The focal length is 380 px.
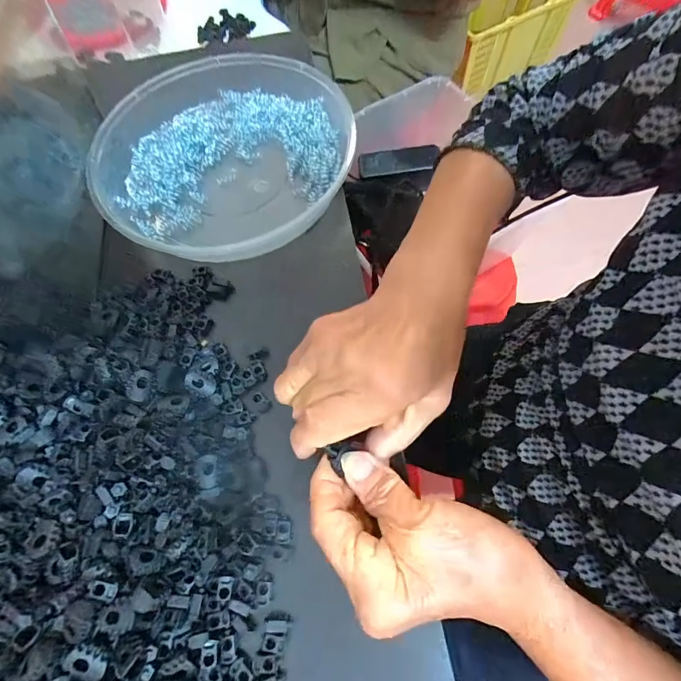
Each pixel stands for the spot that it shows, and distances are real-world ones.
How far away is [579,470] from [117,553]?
0.29m

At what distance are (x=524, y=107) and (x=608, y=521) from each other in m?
0.28

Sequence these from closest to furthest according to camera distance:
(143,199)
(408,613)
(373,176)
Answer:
1. (408,613)
2. (143,199)
3. (373,176)

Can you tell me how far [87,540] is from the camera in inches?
9.05

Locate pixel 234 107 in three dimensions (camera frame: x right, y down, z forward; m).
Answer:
(-0.109, -0.238, 0.391)

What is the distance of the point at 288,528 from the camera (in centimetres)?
24.5

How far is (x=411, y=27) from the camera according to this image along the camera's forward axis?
71.5 cm

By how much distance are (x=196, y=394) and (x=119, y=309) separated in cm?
10.4

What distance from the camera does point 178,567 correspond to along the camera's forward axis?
22.6 cm

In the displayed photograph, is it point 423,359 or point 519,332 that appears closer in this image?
point 423,359

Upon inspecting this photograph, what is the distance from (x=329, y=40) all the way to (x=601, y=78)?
619 mm

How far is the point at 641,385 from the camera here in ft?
0.69

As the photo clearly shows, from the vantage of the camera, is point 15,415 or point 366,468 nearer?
point 366,468

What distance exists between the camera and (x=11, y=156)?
31.8 centimetres

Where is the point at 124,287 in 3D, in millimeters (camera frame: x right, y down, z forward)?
(-181, -44, 319)

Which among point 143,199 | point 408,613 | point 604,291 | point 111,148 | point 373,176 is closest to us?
point 408,613

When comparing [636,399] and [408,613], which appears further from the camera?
[636,399]

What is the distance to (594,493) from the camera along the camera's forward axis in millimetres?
244

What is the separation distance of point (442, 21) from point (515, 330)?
0.67 meters

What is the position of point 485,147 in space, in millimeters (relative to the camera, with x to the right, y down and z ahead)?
(101, -135, 266)

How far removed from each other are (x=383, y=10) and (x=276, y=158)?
1.706 feet

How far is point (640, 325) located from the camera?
21.5cm

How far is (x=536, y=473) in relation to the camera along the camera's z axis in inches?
10.98
